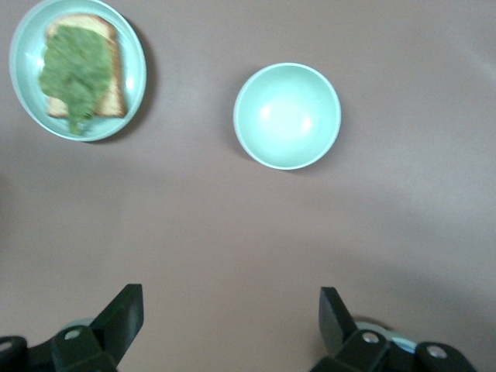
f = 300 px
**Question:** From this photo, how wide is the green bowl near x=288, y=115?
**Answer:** about 137mm

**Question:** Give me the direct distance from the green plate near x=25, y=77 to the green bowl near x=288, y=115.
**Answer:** about 393mm

